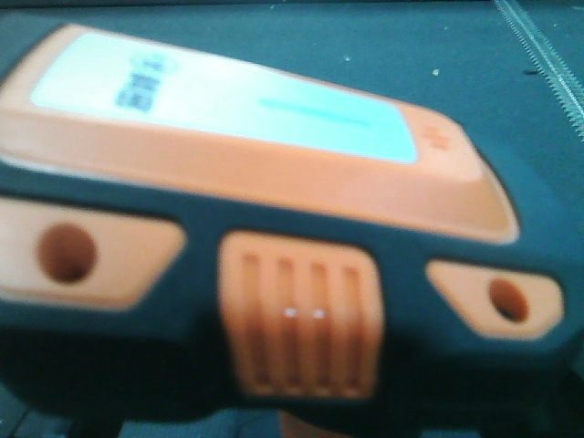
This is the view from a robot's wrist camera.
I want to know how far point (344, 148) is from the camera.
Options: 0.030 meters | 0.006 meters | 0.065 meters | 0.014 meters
0.065 meters
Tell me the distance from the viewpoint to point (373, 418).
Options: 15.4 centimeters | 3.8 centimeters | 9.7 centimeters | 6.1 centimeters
6.1 centimeters
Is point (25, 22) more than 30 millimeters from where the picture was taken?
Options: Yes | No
Yes
